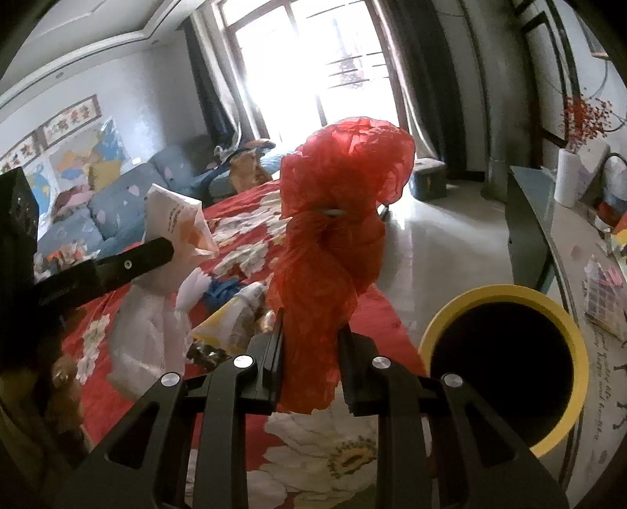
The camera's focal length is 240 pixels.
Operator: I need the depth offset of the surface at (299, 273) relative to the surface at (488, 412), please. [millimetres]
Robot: Close to 60 millimetres.
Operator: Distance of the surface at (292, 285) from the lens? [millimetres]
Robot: It's 105 millimetres away.
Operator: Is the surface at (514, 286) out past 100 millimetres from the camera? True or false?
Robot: true
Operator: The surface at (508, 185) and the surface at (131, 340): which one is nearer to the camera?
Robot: Pretty sure it's the surface at (131, 340).
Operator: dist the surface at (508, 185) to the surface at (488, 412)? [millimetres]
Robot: I'd say 1255 millimetres.
